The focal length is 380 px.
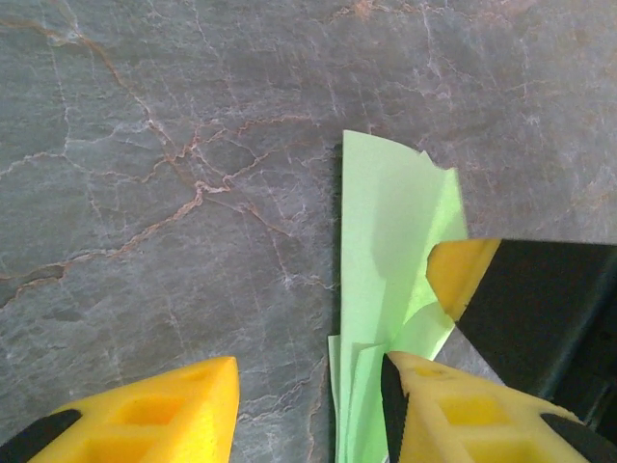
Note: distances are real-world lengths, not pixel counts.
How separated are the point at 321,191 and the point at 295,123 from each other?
34 mm

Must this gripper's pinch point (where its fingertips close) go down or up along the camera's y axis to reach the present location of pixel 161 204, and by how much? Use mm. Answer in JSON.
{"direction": "up", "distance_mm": 45}

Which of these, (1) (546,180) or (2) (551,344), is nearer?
(2) (551,344)

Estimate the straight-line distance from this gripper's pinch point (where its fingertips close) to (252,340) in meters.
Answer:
0.064

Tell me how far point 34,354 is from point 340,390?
0.120 m

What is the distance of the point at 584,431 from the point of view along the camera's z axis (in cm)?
5.6

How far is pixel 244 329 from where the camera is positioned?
15.2 centimetres

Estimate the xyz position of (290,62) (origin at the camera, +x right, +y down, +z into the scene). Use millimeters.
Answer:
(-6, -82, 182)

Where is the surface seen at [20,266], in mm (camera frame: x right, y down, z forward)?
(-85, 10, 113)

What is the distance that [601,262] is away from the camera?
115mm

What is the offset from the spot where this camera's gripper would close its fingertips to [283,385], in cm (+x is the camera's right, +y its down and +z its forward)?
(-1.0, 2.9, 6.5)

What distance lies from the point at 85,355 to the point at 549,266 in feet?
0.501

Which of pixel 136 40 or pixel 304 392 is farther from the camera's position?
pixel 304 392

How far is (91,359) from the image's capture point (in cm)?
12.0

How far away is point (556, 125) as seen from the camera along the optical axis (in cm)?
36.3

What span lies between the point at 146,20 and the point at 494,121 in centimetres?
25.5

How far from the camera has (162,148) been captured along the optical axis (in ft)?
0.465

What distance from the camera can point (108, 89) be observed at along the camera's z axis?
13.3 cm

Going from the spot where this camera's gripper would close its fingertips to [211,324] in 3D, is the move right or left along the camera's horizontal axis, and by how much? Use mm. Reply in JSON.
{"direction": "left", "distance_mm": 36}

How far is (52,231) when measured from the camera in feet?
0.388

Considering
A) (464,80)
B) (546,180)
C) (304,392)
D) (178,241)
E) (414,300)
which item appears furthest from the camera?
(546,180)

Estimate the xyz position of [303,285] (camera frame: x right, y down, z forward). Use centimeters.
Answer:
(0.0, 2.4, 17.0)

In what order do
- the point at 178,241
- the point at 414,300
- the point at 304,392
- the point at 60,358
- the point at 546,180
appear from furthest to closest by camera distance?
the point at 546,180 > the point at 414,300 > the point at 304,392 > the point at 178,241 > the point at 60,358

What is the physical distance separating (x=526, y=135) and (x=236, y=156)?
27.8cm

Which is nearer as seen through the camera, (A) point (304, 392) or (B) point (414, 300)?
(A) point (304, 392)

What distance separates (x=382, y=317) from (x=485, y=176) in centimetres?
14.7

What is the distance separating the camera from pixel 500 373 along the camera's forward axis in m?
0.127
